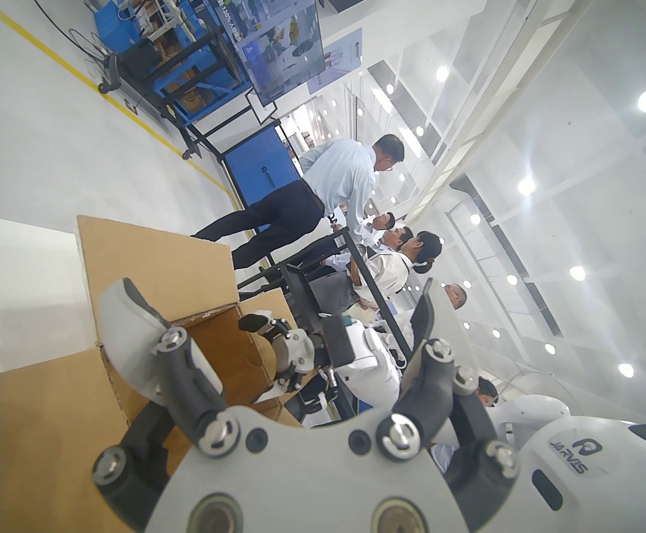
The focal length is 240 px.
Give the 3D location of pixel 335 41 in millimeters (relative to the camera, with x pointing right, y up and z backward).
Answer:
(310, 2698, -2707)

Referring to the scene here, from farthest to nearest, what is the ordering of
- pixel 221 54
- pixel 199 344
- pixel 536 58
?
pixel 536 58
pixel 221 54
pixel 199 344

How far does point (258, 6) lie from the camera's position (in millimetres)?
1704

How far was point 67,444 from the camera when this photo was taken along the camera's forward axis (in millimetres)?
142

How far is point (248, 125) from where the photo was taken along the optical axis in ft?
11.16

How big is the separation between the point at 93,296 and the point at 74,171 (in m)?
1.48

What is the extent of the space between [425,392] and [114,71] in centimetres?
263.6

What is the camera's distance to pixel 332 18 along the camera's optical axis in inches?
103.81

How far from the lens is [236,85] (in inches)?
103.20

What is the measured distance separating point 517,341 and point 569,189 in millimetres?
3591

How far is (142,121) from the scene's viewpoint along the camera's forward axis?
200.9 cm

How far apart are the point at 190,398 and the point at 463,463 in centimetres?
7.7

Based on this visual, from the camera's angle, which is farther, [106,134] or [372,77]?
[372,77]

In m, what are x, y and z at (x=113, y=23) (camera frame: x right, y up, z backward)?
(-1.581, 2.002, -1.705)

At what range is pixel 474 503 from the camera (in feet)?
0.16

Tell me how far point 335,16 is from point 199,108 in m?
1.93

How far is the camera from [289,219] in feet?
5.37

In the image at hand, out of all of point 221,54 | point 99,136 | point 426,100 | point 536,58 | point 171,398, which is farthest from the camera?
point 426,100

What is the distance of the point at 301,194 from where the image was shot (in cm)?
161.6

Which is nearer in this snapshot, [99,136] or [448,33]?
[99,136]

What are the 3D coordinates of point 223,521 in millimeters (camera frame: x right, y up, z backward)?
(-17, -49, -43)

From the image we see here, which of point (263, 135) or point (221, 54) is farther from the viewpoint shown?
point (263, 135)

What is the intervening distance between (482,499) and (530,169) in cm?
596.1
